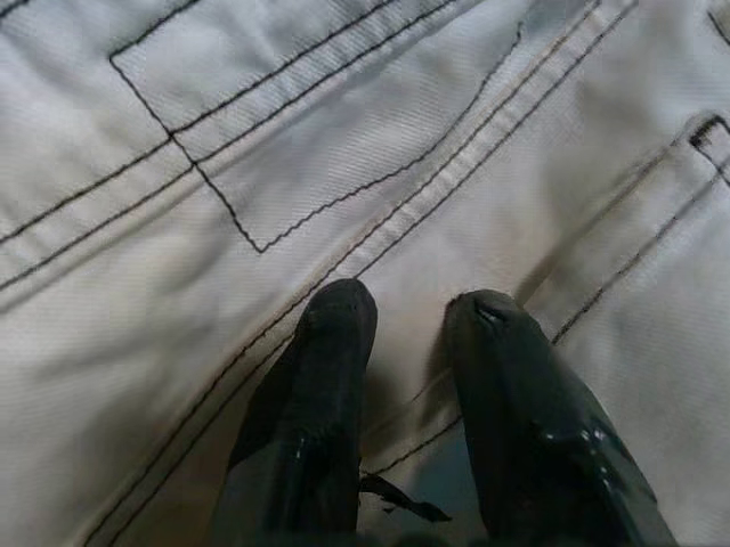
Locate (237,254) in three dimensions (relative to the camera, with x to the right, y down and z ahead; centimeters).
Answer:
(-2.8, -0.6, 10.0)

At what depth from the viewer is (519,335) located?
0.075 meters

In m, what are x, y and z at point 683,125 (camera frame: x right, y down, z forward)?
(0.069, -0.035, 0.099)

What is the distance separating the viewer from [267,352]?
0.331 feet

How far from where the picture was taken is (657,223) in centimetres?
9.5

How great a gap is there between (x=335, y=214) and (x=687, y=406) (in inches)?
3.20

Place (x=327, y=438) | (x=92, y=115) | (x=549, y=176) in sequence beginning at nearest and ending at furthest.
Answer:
(x=327, y=438) < (x=92, y=115) < (x=549, y=176)

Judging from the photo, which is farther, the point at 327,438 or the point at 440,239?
the point at 440,239

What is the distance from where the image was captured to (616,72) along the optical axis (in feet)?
0.339

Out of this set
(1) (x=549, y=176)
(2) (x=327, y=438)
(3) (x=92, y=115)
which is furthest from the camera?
(1) (x=549, y=176)

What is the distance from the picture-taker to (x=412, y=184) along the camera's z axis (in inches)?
4.23

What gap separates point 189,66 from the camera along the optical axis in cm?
8.6

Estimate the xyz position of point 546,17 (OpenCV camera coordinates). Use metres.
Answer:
(0.040, -0.060, 0.102)

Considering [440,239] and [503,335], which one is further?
[440,239]

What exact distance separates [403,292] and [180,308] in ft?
0.159

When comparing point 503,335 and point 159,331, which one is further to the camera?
point 159,331

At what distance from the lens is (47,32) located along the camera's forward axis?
0.253 ft

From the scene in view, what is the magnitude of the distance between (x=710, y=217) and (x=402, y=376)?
0.072m

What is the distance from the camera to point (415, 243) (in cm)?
10.9

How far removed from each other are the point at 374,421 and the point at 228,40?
8.3 cm

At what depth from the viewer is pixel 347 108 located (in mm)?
99

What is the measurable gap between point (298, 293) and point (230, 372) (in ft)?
0.073

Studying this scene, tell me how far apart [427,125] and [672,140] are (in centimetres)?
5.3
